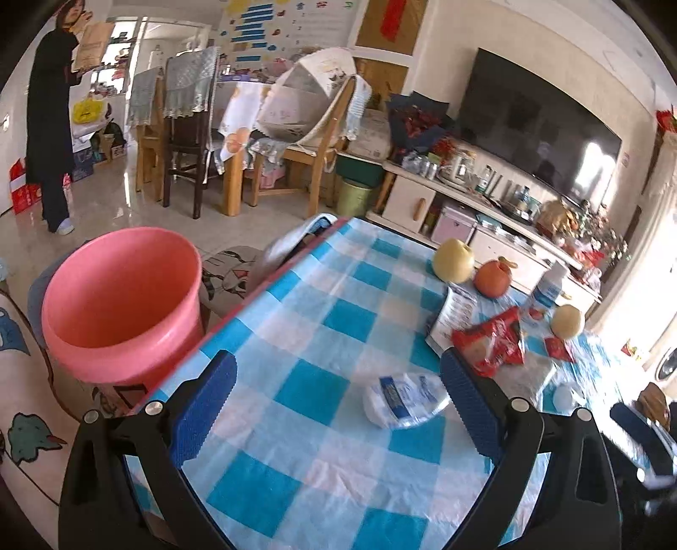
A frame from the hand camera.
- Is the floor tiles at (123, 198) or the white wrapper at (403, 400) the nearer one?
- The white wrapper, I think.
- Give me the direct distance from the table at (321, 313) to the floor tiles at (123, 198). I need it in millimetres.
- They're about 1912 millimeters apart.
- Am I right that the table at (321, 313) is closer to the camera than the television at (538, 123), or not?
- Yep
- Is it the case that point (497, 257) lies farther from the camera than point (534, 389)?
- Yep
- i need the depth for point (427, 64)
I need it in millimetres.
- Depth: 1184 millimeters.
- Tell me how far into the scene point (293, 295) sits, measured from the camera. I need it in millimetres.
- 323 millimeters from the camera.
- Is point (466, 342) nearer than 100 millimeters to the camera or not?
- Nope
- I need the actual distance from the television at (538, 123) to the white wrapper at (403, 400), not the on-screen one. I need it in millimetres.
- It's about 1821 millimeters.
